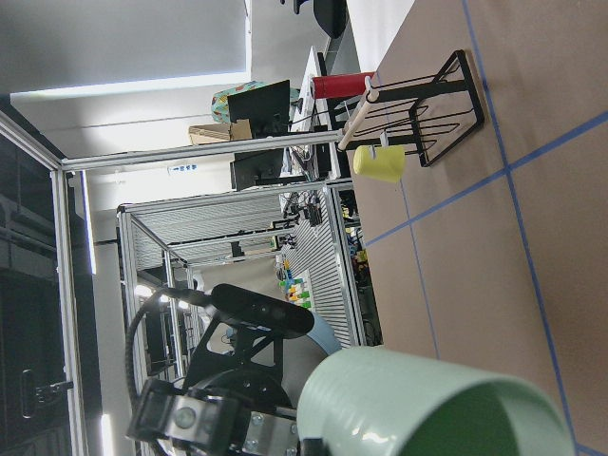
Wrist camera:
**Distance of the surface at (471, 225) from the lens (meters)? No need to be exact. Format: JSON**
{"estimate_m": 0.79}

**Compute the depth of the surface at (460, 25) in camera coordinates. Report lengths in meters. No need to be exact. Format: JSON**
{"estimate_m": 0.73}

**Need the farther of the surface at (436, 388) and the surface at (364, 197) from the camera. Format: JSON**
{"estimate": "surface at (364, 197)"}

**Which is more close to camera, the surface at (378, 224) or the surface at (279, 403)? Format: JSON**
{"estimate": "surface at (279, 403)"}

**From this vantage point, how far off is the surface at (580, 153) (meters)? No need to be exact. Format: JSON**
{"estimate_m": 0.52}

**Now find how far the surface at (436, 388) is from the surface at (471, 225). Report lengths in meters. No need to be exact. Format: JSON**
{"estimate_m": 0.69}

